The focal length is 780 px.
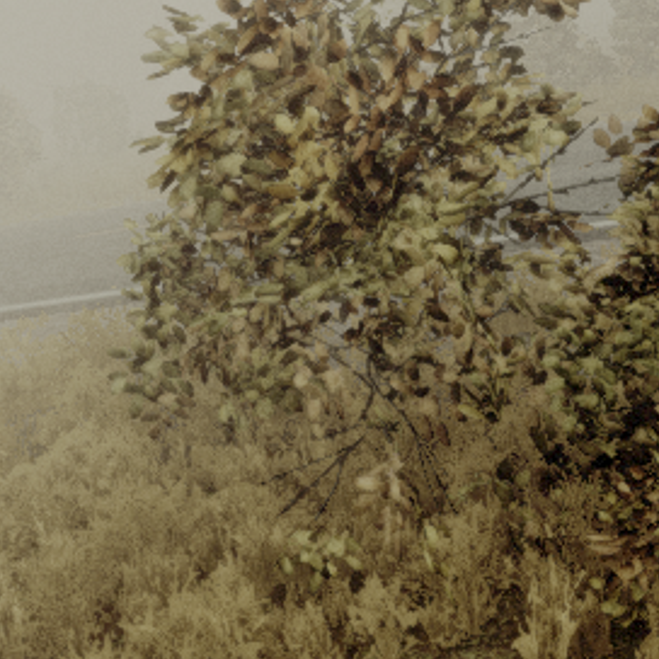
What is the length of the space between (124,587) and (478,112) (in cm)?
333

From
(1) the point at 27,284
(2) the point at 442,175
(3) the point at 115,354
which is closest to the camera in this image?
(2) the point at 442,175

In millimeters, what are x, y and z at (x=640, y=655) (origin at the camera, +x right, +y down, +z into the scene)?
(1227, 1243, 3311)

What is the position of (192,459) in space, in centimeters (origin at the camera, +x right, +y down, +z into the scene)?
(-101, 91, 600)

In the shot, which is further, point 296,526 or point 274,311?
point 274,311

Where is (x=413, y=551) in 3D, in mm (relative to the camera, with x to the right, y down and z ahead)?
(441, 1121, 4339)

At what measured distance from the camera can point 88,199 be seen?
21237 millimetres

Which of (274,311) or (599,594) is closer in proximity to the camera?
(599,594)

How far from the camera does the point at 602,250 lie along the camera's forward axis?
847 centimetres

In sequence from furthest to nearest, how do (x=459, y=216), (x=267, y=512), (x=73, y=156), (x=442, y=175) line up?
(x=73, y=156) > (x=267, y=512) > (x=442, y=175) > (x=459, y=216)

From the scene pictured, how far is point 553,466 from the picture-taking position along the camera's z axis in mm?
3954

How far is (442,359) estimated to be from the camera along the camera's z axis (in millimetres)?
6507

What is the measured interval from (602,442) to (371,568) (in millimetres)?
1627

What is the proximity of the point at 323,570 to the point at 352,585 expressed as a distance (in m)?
0.43

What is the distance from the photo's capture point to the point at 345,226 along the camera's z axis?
3.77m

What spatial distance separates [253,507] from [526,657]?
177cm

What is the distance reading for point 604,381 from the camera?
3.31 m

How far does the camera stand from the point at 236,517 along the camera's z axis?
490cm

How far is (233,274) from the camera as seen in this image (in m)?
4.97

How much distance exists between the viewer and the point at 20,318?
1003 centimetres

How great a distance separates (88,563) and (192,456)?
1.13 m

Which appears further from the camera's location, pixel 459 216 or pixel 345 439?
pixel 345 439
